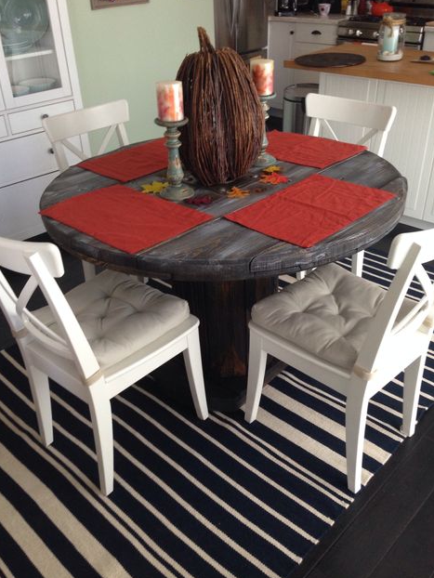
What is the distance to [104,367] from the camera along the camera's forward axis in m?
1.48

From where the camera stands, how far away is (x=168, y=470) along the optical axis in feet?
5.70

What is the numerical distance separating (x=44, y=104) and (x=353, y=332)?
2135 mm

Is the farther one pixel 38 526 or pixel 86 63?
pixel 86 63

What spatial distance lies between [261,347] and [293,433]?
0.40 metres

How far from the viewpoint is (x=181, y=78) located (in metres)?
1.59

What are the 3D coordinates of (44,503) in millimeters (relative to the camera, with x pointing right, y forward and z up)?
(-526, 1649, -652)

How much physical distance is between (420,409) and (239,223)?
0.99m

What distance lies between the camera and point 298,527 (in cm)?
155

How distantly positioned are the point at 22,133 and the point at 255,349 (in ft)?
6.16

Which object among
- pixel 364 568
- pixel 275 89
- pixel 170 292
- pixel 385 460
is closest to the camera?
pixel 364 568

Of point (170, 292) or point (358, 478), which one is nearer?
point (358, 478)

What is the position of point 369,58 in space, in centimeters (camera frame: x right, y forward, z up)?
(89, 314, 134)

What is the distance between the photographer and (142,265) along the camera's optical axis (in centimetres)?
137

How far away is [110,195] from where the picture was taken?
5.65 ft

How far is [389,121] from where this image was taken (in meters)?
2.14

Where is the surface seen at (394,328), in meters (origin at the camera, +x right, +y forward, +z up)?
(0.48, 1.45, -0.11)

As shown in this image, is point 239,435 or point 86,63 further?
point 86,63

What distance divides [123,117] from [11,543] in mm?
1725

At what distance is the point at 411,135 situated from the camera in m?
2.88

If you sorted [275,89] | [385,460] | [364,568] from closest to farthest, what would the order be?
[364,568] < [385,460] < [275,89]

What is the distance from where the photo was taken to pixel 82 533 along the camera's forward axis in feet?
5.09

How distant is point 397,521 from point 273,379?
27.1 inches
